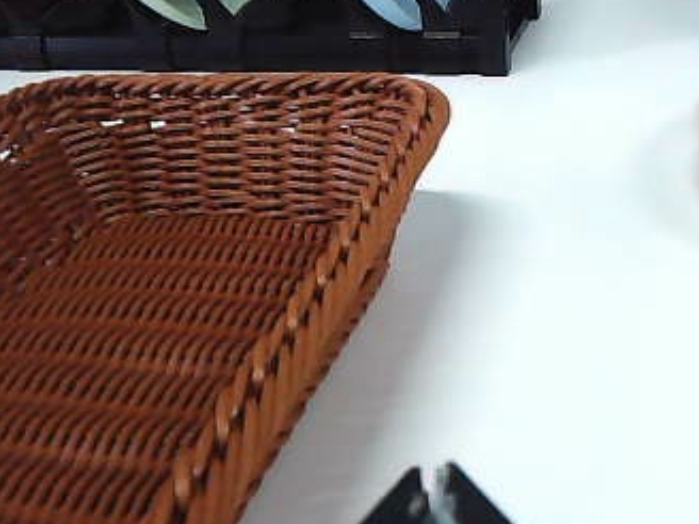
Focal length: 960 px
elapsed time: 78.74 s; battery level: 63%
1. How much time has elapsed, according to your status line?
78.74 s
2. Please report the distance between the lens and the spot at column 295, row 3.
Approx. 679 mm.
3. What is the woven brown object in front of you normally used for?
Holding or carrying items
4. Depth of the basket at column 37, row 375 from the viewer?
Approx. 339 mm.
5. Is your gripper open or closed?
It looks closed
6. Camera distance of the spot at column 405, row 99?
Approx. 385 mm.
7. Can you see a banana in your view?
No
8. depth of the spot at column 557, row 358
Approx. 328 mm.
